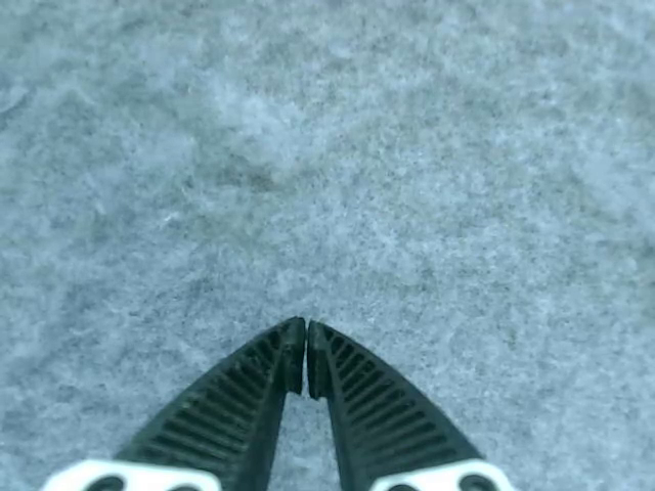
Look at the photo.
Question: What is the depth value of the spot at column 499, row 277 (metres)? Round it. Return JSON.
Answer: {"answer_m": 0.14}

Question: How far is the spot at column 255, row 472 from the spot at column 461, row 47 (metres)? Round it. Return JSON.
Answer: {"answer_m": 0.13}

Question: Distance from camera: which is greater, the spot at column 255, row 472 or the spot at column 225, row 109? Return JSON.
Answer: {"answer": "spot at column 225, row 109"}

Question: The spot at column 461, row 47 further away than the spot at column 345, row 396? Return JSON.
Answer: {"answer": true}

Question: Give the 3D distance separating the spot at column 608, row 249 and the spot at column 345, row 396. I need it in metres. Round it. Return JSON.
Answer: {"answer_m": 0.09}

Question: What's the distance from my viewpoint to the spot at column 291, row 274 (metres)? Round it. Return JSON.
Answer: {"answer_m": 0.14}

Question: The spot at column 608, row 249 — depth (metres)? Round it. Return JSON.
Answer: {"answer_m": 0.14}

